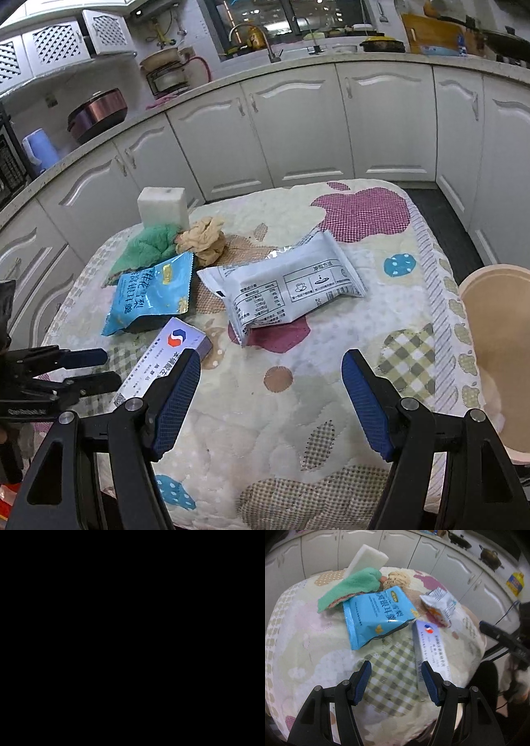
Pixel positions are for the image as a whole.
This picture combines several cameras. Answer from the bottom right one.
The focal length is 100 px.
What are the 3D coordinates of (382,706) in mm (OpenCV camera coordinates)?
(-17, 84, 108)

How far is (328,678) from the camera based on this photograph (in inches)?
4.17

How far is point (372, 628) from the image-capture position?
12.7cm

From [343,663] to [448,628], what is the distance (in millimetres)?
222

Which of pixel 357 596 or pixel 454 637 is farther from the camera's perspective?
pixel 454 637

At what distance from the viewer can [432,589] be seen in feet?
0.96

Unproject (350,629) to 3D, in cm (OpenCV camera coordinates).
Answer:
(-6.0, -1.3, 12.4)

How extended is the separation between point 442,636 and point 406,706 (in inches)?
5.77

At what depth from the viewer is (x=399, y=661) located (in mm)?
145

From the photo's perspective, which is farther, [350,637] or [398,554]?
[398,554]

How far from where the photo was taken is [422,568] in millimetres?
950

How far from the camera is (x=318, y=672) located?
0.10 m

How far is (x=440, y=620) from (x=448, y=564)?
838mm

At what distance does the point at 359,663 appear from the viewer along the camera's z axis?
0.13m

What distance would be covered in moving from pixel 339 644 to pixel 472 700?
167 mm

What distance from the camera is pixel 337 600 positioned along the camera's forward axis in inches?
4.88

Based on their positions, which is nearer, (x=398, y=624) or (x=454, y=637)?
(x=398, y=624)
